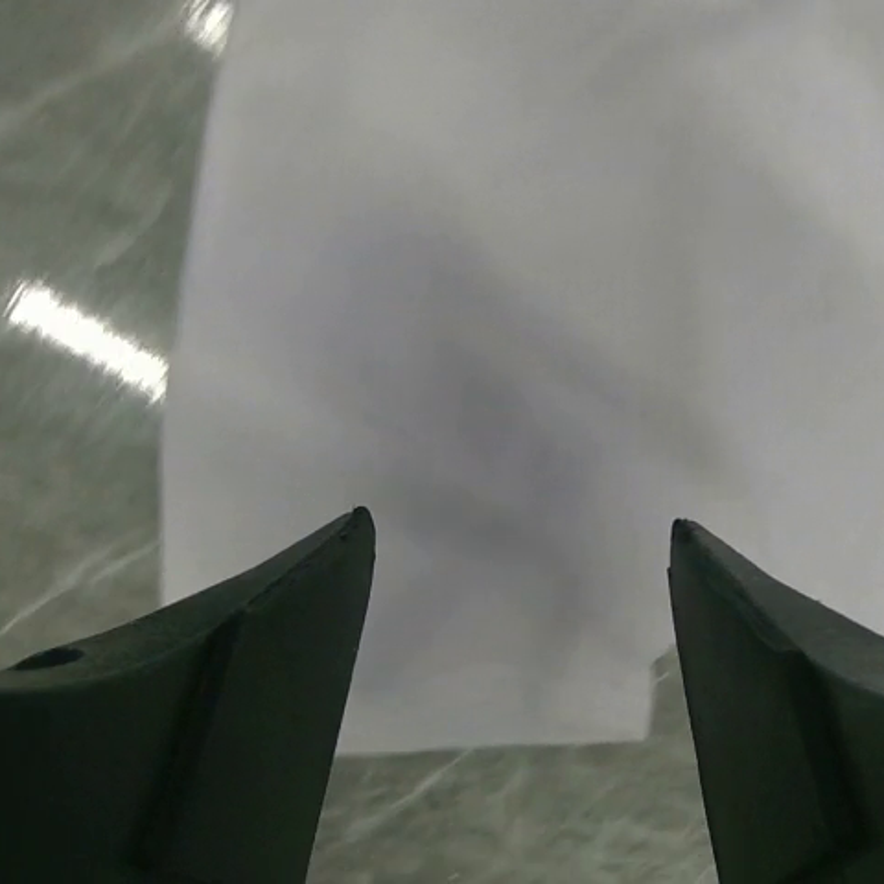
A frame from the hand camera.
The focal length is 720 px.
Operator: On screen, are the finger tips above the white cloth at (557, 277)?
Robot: No.
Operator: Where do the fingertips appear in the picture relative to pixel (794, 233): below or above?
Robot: The fingertips appear below pixel (794, 233) in the picture.
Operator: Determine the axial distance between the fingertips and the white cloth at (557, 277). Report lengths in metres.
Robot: Depth-wise, along the approach, the white cloth at (557, 277) lies in front of the fingers by 0.10 metres.
